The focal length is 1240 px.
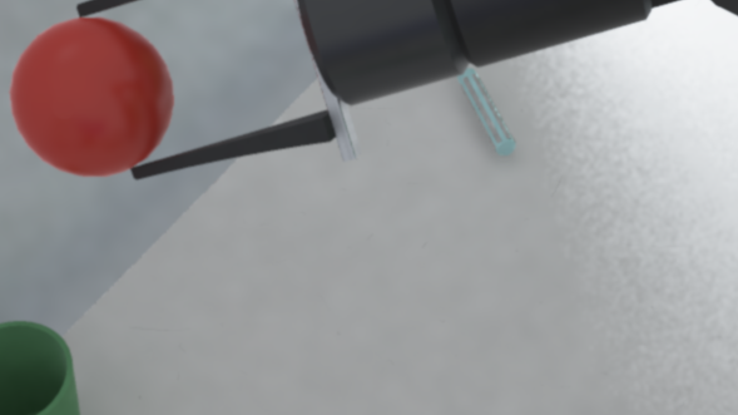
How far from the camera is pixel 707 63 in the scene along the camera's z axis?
34.69 inches

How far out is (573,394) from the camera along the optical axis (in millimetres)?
714

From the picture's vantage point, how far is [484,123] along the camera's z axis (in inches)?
32.95

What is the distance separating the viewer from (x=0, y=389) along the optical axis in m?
0.689

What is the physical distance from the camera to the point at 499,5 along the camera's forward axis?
1.587ft

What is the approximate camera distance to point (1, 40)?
66.4 cm

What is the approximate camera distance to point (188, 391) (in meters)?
0.723

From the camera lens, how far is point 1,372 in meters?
0.683

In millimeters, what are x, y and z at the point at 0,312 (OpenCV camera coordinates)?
(-226, 65, 768)

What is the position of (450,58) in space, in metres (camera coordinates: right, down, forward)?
(0.033, -0.060, 0.500)

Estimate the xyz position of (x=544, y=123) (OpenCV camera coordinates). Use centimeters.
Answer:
(12.0, -5.8, 84.9)

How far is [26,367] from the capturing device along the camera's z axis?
687mm
